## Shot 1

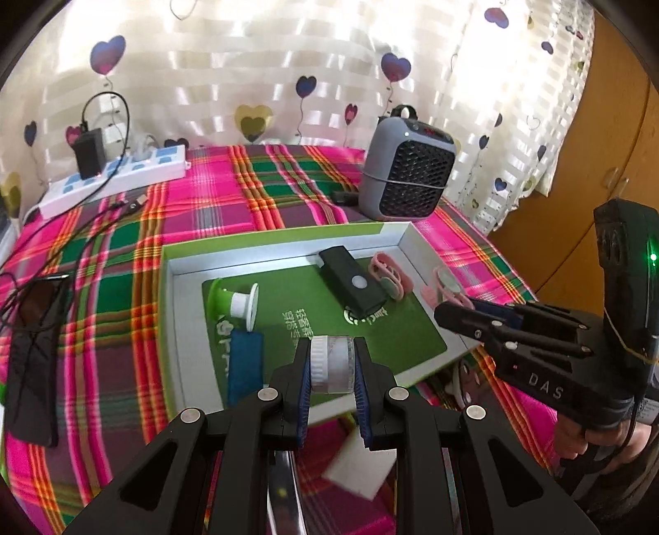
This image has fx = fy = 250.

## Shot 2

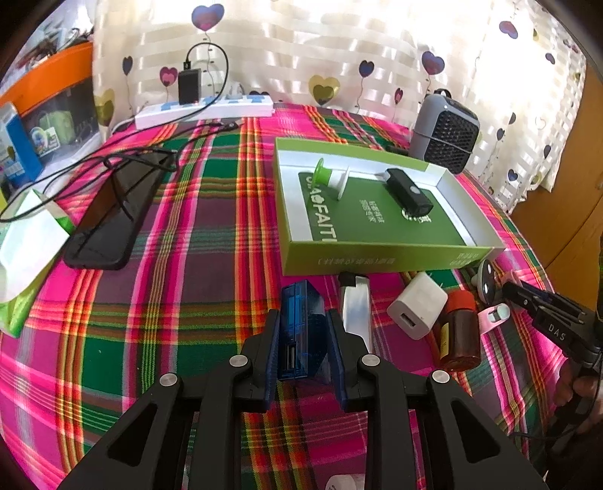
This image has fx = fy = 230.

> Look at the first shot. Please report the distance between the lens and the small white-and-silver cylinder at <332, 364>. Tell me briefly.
About 9.8 centimeters from the camera.
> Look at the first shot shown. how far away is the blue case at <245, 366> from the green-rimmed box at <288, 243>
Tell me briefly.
Somewhere around 11.2 centimeters.
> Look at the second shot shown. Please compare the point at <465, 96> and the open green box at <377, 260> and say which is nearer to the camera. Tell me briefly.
The closer one is the open green box at <377, 260>.
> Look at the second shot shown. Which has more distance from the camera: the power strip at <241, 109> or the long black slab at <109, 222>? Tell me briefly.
I think the power strip.
